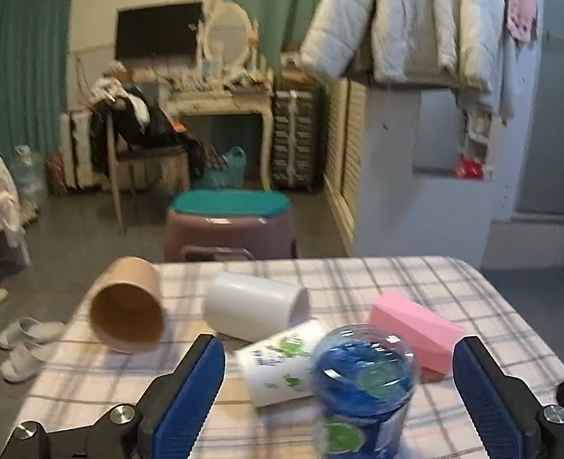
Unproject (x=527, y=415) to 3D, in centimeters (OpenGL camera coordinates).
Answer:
(5.9, -4.6, -6.6)

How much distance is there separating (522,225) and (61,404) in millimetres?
1772

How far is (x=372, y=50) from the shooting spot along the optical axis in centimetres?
98.8

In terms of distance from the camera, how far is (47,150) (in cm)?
284.5

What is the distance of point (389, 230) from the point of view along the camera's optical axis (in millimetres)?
1422

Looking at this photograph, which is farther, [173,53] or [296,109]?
[173,53]

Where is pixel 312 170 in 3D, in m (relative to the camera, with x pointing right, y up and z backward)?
(0.205, 0.409, -2.511)

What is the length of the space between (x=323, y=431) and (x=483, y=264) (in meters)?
1.59

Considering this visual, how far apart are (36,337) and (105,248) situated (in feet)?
2.60

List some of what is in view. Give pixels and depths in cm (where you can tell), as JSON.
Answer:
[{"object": "brown paper cup", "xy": [128, 313], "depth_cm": 42.2}, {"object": "printed white cup", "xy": [280, 363], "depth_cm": 28.7}, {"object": "small table", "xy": [477, 306], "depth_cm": 43.2}, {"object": "blue cup", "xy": [364, 402], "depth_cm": 19.7}, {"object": "plain white cup", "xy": [252, 306], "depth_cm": 36.2}, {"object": "pink faceted cup", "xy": [414, 331]}]

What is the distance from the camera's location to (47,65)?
2.58 metres

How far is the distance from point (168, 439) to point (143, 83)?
115.89 inches

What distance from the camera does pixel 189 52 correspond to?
2.52 meters

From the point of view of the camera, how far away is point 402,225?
1412 millimetres

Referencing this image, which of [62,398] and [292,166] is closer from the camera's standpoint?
[62,398]

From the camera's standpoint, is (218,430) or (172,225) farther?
(172,225)

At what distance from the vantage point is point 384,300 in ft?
1.16

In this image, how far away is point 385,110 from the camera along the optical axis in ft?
4.03
